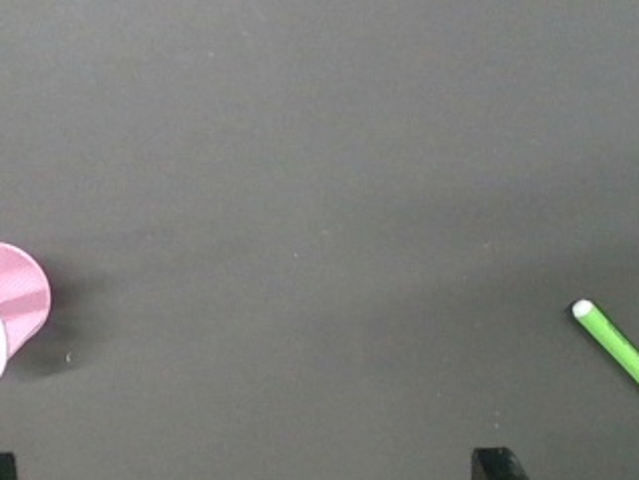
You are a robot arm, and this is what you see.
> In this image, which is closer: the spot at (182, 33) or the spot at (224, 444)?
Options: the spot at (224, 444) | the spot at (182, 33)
the spot at (182, 33)
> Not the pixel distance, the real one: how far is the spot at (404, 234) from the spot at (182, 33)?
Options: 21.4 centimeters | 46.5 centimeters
21.4 centimeters
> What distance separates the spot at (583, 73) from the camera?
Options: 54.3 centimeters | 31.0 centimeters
54.3 centimeters
